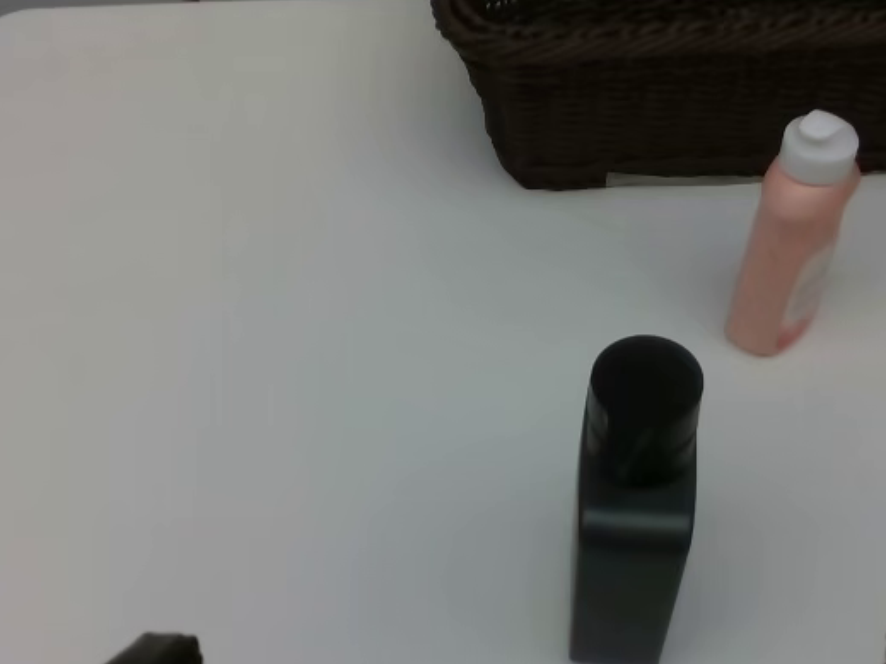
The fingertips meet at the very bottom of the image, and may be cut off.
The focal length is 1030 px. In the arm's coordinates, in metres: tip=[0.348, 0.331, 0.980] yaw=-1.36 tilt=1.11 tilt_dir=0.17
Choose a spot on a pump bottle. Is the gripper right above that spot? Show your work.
Pump bottle: at (635, 553)
Where the gripper would land: below the image
Error right in the image ~ 0.044 m
Error up in the image ~ 0.103 m
Image right, in the arm's axes = (cos(yaw), sin(yaw)) = (cos(-1.36), sin(-1.36)) = (0.209, -0.978)
Image up, in the arm's axes = (-sin(yaw), cos(yaw)) = (0.978, 0.209)
Move = error right * image right + error up * image up = 0.044 * (0.209, -0.978) + 0.103 * (0.978, 0.209) = (0.110, -0.022) m
Target = tip + move = (0.348, 0.331) + (0.110, -0.022) = (0.458, 0.309) m
Length of the move = sqrt(0.110**2 + (-0.022)**2) = 0.112 m
Lined up (within 0.02 m)? 0.112 >= 0.02, so no
